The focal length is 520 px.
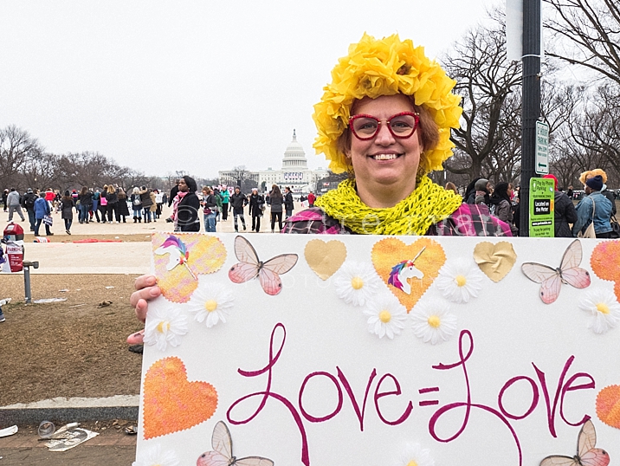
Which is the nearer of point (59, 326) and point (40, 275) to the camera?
point (59, 326)

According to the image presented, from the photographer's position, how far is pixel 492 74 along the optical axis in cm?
2636

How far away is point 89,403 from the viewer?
12.5 ft

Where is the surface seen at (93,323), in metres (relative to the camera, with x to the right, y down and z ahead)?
(-2.36, 0.99, 5.84)

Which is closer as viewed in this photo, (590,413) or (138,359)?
(590,413)

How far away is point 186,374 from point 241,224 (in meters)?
19.7

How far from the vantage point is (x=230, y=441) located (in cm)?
136

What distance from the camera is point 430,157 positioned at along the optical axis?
2093 millimetres

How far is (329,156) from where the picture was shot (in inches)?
85.5

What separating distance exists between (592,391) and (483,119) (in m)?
30.6

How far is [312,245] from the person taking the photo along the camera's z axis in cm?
143

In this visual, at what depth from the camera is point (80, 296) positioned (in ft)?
23.9

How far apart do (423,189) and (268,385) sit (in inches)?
37.6

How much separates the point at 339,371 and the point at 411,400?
20 centimetres

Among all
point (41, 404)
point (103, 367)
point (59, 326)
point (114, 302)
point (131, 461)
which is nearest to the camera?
point (131, 461)

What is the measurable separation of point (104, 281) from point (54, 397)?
4742 millimetres

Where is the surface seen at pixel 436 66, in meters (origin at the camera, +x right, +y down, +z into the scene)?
(0.49, -0.64, 1.96)

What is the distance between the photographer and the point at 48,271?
374 inches

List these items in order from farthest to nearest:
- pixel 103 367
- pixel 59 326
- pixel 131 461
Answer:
pixel 59 326
pixel 103 367
pixel 131 461

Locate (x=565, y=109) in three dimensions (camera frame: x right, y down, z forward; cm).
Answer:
(1831, -886, 3631)

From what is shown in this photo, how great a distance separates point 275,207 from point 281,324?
16.1 metres

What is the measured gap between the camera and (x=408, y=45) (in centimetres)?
192

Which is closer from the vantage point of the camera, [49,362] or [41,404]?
[41,404]
